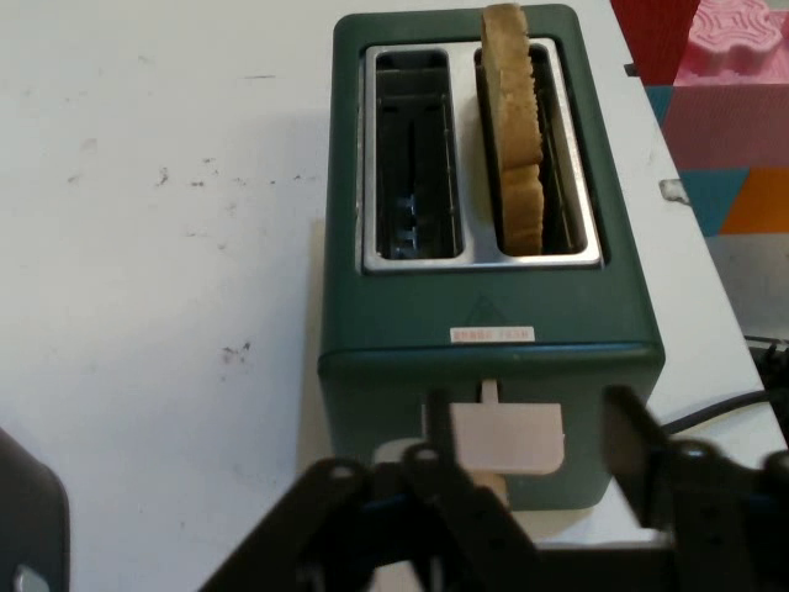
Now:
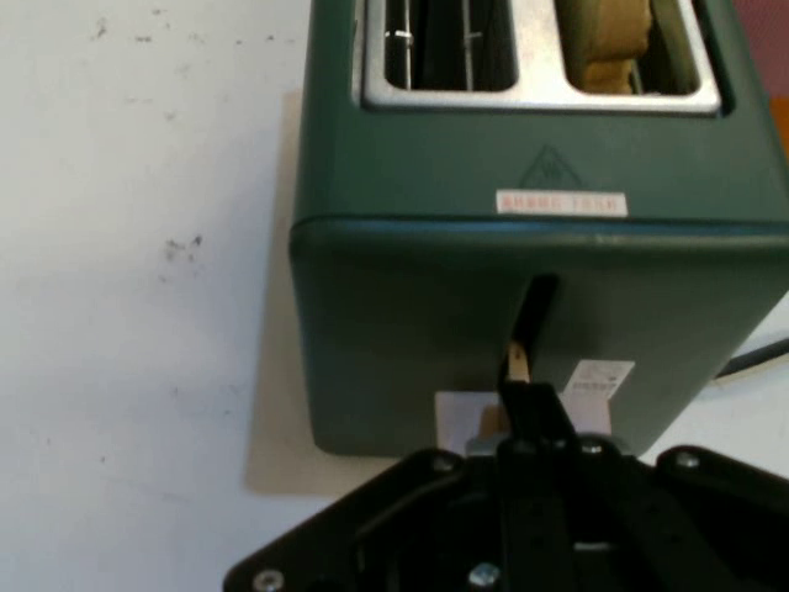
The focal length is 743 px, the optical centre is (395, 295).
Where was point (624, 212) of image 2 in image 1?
[532, 339]
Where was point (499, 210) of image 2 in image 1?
[452, 341]
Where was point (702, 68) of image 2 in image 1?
[590, 232]
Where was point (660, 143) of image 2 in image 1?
[558, 289]
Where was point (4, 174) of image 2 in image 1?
[95, 301]
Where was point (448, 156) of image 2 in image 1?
[419, 305]
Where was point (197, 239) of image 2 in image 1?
[247, 345]
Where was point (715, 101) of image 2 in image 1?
[598, 256]
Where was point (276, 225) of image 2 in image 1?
[308, 330]
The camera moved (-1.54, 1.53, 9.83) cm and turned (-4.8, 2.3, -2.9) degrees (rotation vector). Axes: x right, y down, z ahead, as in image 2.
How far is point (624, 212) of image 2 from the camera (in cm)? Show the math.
In image 1: (532, 339)
Lens distortion: small
With the camera's turn undone = (532, 339) rotated by (4.8, -2.3, 2.9) degrees = (500, 283)
Shift in x = 500 - 624 = -124 px
Pixels from centre = 500 - 395 = 105 px
Depth = (focal length * move right - pixels from centre * move ahead) / shift = (743 * (-1.54) - 105 * 9.83) / (-124) = (-1144.22 - 1032.15) / (-124) = -2176.37 / (-124) = 17.6 cm
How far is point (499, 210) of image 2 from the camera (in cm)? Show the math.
In image 1: (452, 341)
Lens distortion: small
With the camera's turn undone = (452, 341) rotated by (4.8, -2.3, 2.9) degrees = (421, 281)
Shift in x = 421 - 499 = -78 px
Pixels from centre = 421 - 395 = 26 px
Depth = (focal length * move right - pixels from centre * move ahead) / shift = (743 * (-1.54) - 26 * 9.83) / (-78) = (-1144.22 - 255.58) / (-78) = -1399.8 / (-78) = 17.9 cm
